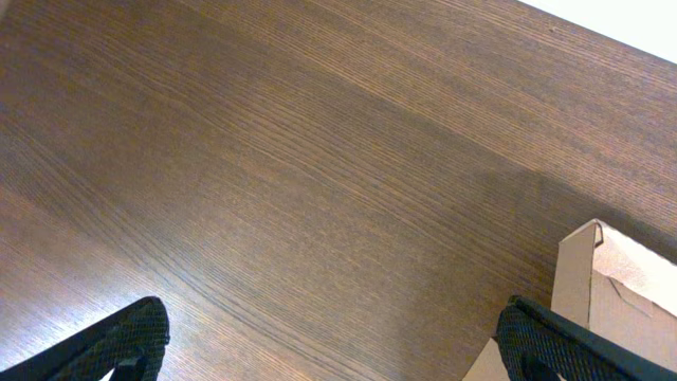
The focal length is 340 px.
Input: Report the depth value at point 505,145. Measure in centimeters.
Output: 33.7 cm
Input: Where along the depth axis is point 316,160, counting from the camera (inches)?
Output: 14.1 in
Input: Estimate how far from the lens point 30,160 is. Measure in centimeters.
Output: 39.5 cm
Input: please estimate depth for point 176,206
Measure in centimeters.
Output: 37.0 cm
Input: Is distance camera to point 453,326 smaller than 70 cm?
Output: Yes
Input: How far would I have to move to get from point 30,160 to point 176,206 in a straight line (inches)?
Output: 7.6 in
